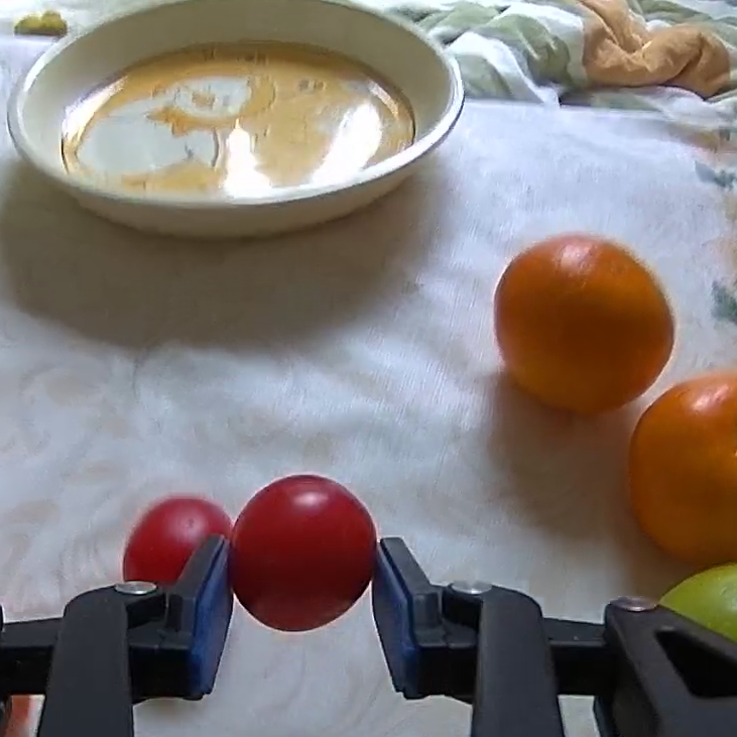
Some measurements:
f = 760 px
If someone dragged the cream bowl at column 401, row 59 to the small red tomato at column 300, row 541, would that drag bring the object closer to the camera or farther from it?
Closer

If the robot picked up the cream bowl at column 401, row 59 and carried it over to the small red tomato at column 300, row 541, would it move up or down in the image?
Down

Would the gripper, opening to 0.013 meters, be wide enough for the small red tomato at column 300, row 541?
No

